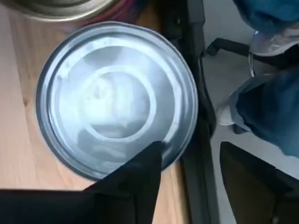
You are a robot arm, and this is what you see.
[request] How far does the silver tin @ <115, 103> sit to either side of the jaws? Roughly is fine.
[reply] 0.04 m to the left, roughly.
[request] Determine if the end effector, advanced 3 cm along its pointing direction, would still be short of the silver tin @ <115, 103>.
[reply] No.
